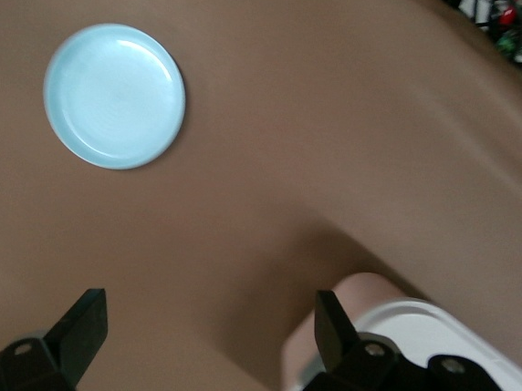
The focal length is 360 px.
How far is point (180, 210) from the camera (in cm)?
49.9
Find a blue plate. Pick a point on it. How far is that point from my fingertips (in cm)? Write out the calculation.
Where the fingertips would meet: pixel (210, 309), depth ≈ 16.4 cm
Blue plate: pixel (115, 94), depth ≈ 47.4 cm
Forward = object depth − fingertip depth = 47.4 − 16.4 = 31.0 cm
Right of the fingertips ≈ -14.7 cm
Down from the fingertips ≈ -17.2 cm
Distance = √(forward² + right² + down²) = √(31.0² + (-14.7)² + (-17.2)²) = 38.4 cm
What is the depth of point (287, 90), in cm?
46.9
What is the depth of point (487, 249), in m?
0.485
